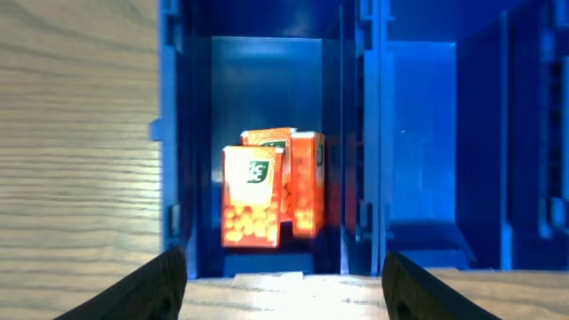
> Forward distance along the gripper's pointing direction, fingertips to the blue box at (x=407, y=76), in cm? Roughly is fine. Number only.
15
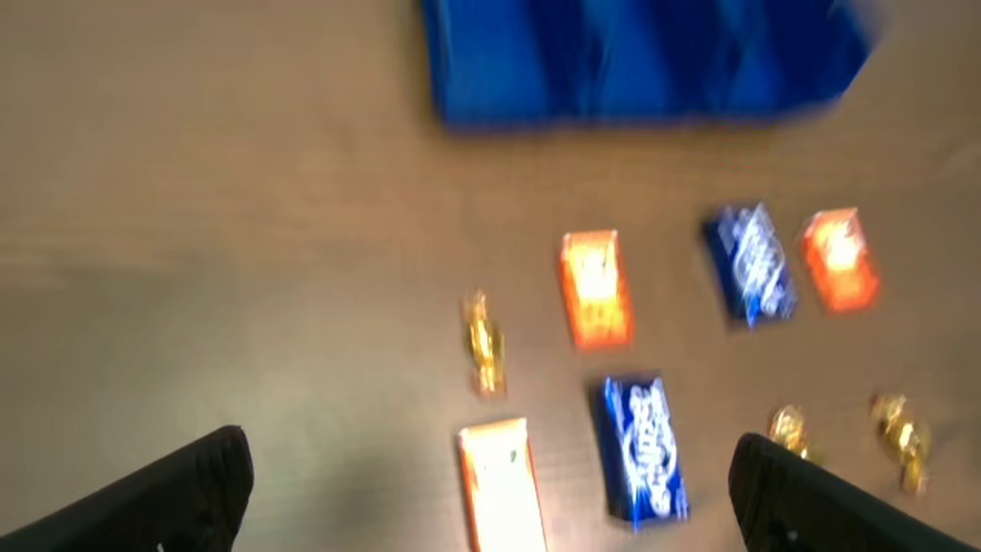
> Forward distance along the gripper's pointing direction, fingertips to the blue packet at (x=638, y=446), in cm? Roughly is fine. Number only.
14
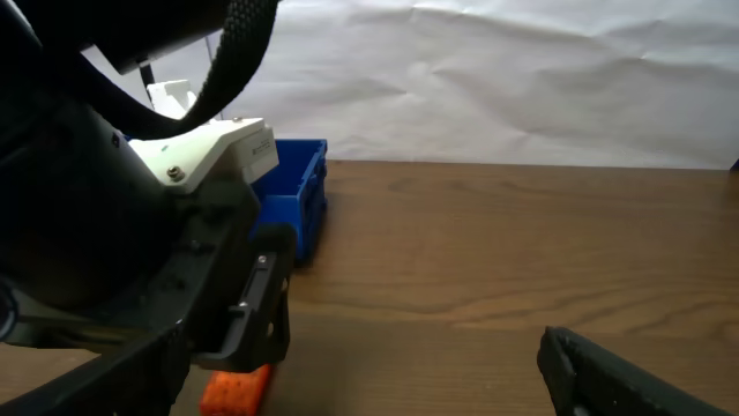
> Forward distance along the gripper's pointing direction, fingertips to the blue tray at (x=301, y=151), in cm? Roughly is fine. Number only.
35
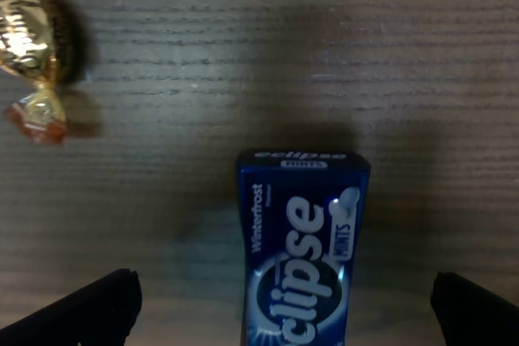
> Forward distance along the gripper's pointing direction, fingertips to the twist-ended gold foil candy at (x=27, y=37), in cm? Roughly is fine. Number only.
3
